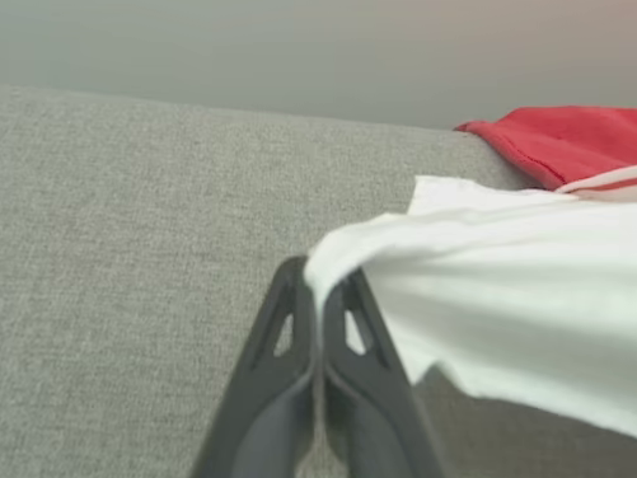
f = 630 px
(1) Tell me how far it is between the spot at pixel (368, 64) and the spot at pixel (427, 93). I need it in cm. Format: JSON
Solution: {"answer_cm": 5.7}
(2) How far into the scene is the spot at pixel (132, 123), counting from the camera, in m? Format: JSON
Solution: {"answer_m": 0.273}
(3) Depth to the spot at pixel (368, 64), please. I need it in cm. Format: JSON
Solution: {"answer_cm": 50.6}
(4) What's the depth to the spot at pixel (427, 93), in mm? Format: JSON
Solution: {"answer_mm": 522}
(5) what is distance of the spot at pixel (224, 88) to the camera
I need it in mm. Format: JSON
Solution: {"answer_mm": 528}
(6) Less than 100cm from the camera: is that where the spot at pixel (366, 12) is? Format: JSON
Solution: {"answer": true}
